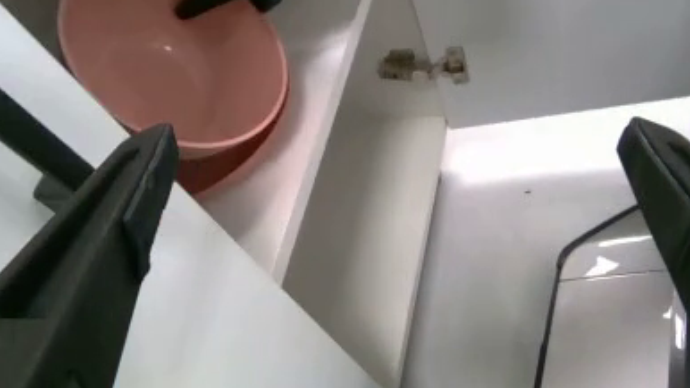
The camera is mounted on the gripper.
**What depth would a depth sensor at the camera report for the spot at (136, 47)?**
0.422 meters

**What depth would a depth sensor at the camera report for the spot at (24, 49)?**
0.200 meters

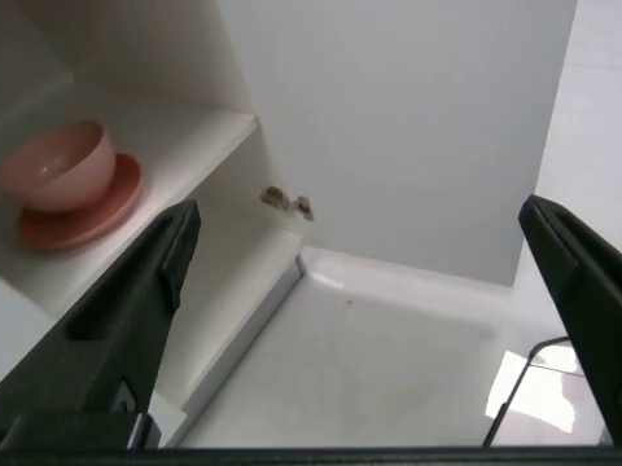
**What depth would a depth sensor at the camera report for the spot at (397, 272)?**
0.891 meters

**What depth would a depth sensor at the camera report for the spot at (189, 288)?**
0.811 meters

